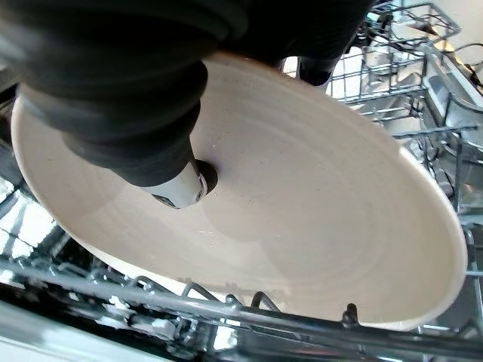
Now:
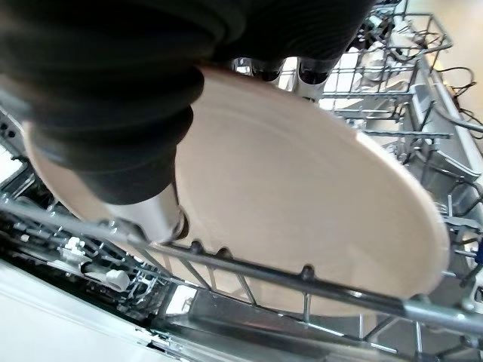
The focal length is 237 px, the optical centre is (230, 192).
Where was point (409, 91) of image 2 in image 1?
[422, 84]
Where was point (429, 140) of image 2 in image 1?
[456, 134]
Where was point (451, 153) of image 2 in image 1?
[482, 142]
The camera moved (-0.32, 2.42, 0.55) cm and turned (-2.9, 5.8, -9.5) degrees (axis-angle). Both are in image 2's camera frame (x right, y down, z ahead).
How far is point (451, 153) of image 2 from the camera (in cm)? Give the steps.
Match in image 1: (482, 142)
Lens distortion: small
Corrected for the turn = (482, 142) rotated by (2.9, -5.8, 9.5) degrees = (442, 172)
Shift in y = 172 - 153 = 19 px
Pixels from centre = 172 - 192 = -20 px
Depth = (focal length * move down - pixels from centre * move ahead) / shift = (237 * 2.42 - (-20) * 0.55) / 19 = (573.54 - (-11)) / 19 = 584.54 / 19 = 30.8 cm
